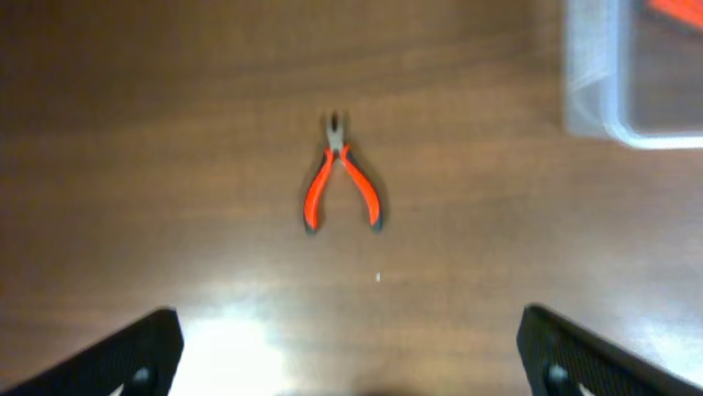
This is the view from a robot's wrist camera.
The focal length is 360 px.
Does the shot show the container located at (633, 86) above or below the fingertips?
Above
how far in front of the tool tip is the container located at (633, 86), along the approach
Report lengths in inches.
8.9in
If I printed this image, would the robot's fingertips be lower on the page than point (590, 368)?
No
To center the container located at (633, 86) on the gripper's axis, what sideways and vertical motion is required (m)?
Right 0.226m, up 0.028m
